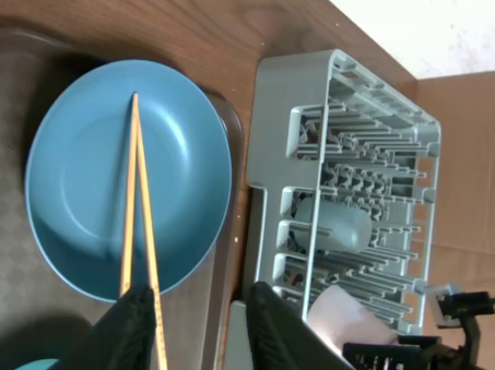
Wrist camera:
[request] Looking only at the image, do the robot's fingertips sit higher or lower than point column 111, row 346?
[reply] higher
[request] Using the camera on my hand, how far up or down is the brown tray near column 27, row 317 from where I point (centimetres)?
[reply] down: 16 centimeters
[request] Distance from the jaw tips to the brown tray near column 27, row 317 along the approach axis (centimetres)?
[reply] ~13 centimeters
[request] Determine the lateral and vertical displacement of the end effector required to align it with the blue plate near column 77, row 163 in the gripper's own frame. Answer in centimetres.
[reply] left: 10 centimeters; down: 5 centimeters
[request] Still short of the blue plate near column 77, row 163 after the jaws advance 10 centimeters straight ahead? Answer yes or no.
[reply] yes
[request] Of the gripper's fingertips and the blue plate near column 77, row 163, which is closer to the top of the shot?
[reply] the blue plate near column 77, row 163
